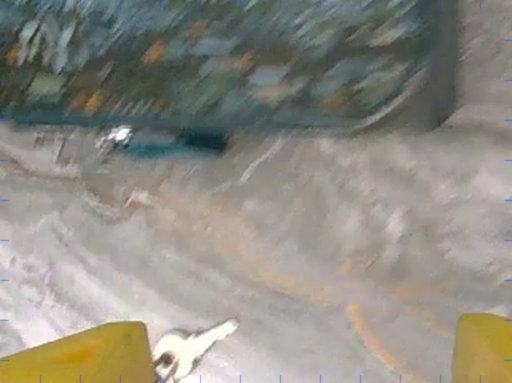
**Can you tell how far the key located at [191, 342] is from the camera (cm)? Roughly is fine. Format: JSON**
{"estimate_cm": 20}

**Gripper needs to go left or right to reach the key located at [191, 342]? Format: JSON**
{"estimate": "left"}

